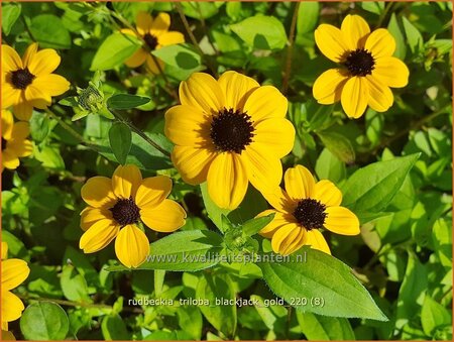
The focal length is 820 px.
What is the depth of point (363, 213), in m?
0.326
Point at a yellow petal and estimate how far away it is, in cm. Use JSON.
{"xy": [227, 181], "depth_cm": 28.0}
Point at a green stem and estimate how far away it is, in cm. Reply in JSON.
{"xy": [139, 132], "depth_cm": 29.3}
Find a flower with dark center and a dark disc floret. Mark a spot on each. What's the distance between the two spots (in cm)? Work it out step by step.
Flower with dark center: at (358, 67), depth ≈ 32.4 cm
Dark disc floret: at (231, 130), depth ≈ 27.7 cm
Difference in the image plane ≈ 5.8 cm
Depth difference = 32.4 − 27.7 = 4.7 cm
Straight-line distance = √(difference in the image plane² + depth difference²) = √(5.8² + 4.7²) = 7.5 cm
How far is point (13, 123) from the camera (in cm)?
35.2
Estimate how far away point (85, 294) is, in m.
0.346
